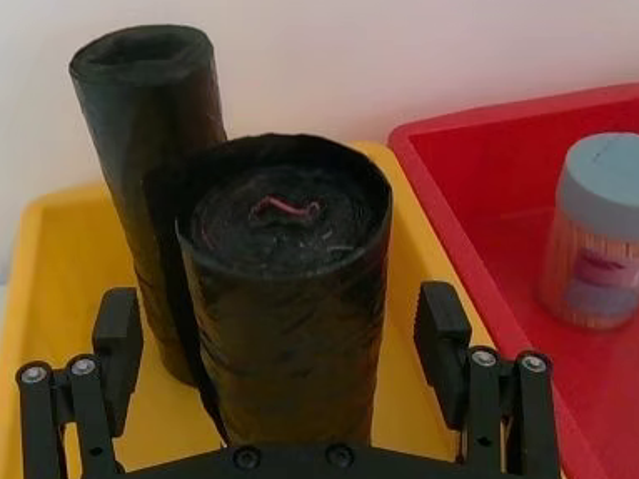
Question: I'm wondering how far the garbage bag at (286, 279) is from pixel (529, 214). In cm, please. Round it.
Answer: 30

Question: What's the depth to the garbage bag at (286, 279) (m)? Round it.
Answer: 0.13

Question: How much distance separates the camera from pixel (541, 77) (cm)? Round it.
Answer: 39

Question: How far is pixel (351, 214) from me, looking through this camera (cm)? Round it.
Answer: 15

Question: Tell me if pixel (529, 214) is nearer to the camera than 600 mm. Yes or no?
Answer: Yes.

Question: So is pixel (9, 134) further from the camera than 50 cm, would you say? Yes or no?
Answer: No.

